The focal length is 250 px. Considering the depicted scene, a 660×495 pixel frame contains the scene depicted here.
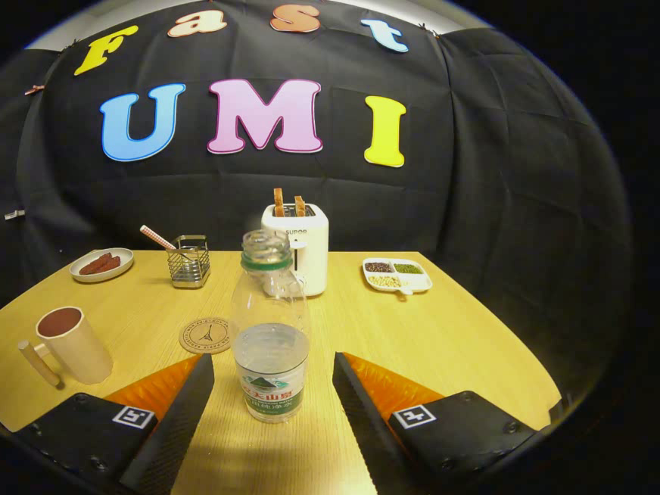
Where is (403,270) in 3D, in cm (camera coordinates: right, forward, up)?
(17.6, 57.3, -6.0)

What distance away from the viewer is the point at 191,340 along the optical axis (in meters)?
0.291

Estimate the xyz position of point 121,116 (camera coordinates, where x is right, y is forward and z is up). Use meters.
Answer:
(-0.644, 0.482, 0.527)

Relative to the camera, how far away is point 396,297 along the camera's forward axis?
1.594 feet

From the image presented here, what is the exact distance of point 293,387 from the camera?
0.170 meters

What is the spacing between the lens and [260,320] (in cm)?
14.6

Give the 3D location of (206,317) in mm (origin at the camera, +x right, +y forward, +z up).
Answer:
(-198, 353, -132)

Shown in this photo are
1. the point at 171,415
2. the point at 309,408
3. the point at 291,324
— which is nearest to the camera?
the point at 171,415

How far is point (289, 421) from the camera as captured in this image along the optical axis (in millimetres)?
198

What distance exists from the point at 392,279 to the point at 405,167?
47.6cm

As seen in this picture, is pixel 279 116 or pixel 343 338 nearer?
pixel 343 338

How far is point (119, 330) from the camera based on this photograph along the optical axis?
0.274 meters

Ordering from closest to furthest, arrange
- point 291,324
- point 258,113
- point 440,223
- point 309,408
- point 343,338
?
1. point 291,324
2. point 309,408
3. point 343,338
4. point 258,113
5. point 440,223

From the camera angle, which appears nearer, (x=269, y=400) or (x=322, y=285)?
(x=269, y=400)

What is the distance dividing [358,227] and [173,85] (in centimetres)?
82.7

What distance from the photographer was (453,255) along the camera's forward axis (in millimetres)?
889

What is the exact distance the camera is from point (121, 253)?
55.0cm

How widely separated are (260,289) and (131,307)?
388 mm

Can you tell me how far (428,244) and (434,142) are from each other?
17.18 inches

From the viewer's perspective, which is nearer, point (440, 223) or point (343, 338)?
point (343, 338)

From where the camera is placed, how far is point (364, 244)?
2.764 feet

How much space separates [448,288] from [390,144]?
1.759 ft

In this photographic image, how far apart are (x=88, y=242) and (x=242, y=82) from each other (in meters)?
0.866
